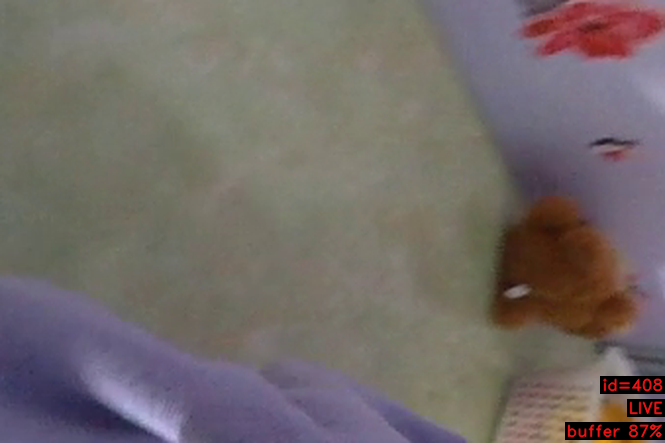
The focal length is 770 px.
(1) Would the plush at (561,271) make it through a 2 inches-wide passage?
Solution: No.
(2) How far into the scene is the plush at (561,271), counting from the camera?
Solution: 28.1 inches.
